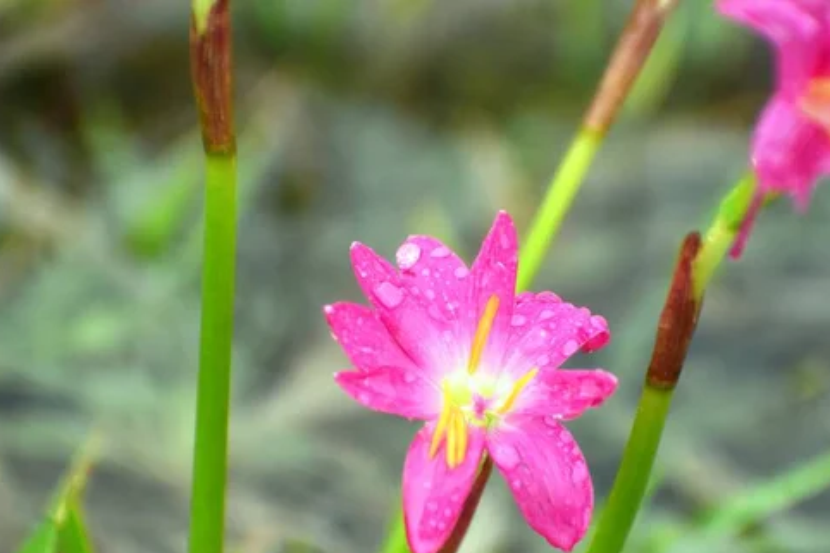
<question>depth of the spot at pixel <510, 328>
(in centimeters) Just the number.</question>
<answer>24.3</answer>
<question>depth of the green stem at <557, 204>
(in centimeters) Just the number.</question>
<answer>29.5</answer>
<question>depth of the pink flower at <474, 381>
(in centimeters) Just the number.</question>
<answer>24.3</answer>
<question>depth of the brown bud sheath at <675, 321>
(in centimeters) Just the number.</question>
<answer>24.1</answer>
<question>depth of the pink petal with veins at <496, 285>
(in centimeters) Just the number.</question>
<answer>24.1</answer>
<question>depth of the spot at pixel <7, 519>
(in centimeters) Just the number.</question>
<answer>40.8</answer>
